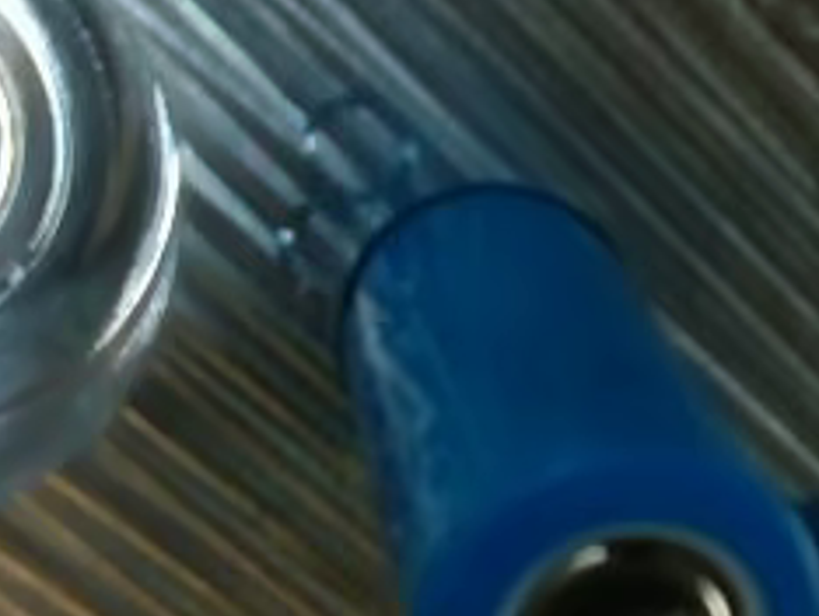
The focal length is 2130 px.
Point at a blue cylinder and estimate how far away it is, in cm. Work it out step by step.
Location: (614, 586)
Edge pixels: (391, 544), (750, 466)
Size in pixels = √((750 − 391)² + (544 − 466)²) = 367 px
Actual size ≈ 1.7 cm
Depth = focal length × actual size ÷ size in pixels = 2130 × 1.7 ÷ 367 = 9.9 cm
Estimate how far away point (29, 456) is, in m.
0.126
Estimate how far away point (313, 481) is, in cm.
13.2
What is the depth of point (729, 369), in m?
0.135
